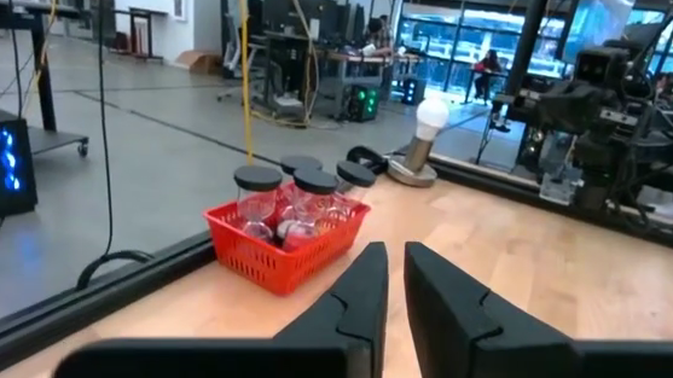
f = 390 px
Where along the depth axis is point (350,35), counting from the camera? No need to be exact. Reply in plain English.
4.6 m from the camera.
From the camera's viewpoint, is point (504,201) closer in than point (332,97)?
yes
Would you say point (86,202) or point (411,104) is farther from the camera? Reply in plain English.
I'd go with point (411,104).
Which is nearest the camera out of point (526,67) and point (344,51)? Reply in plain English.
Should be point (526,67).
